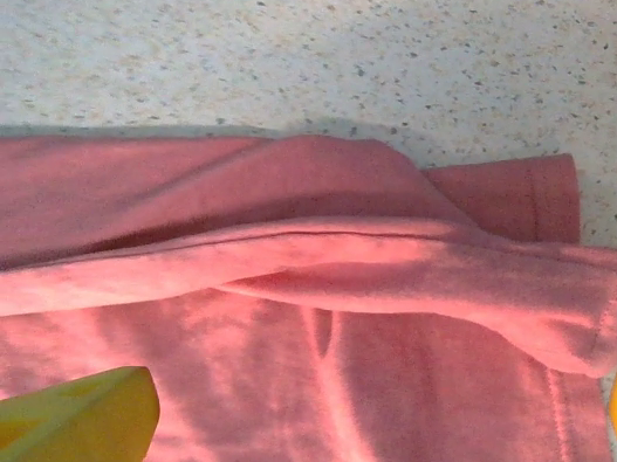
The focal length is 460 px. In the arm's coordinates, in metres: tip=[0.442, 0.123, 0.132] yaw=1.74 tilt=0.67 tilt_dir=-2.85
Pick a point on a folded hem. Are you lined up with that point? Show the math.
Folded hem: pixel (468, 275)
Going straight down, the gripper lands at: (407, 350)
Error right in the image ~ 0.025 m
Error up in the image ~ 0.029 m
Image right, in the arm's axes = (cos(yaw), sin(yaw)) = (cos(1.74), sin(1.74)) = (-0.168, 0.986)
Image up, in the arm's axes = (-sin(yaw), cos(yaw)) = (-0.986, -0.168)
Move = error right * image right + error up * image up = 0.025 * (-0.168, 0.986) + 0.029 * (-0.986, -0.168) = (-0.033, 0.020) m
Target = tip + move = (0.442, 0.123) + (-0.033, 0.020) = (0.409, 0.143) m
Length of the move = sqrt((-0.033)**2 + 0.020**2) = 0.039 m
Lined up (within 0.02 m)? 0.039 >= 0.02, so no
